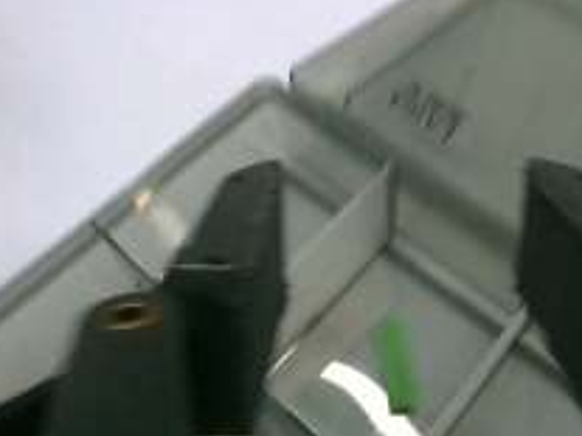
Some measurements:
Which has more distance from the camera: point (580, 358) or point (246, 113)? Answer: Point (246, 113).
Which has more distance from the camera: point (99, 288) or point (46, 111)? Answer: Point (46, 111).
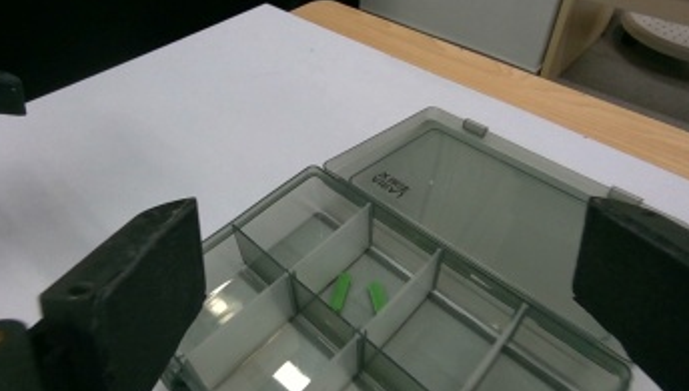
Which has more distance from the camera: point (547, 301) or point (169, 289)? Answer: Point (547, 301).
Which has more distance from the camera: point (21, 123) or point (595, 47)? Answer: Point (595, 47).
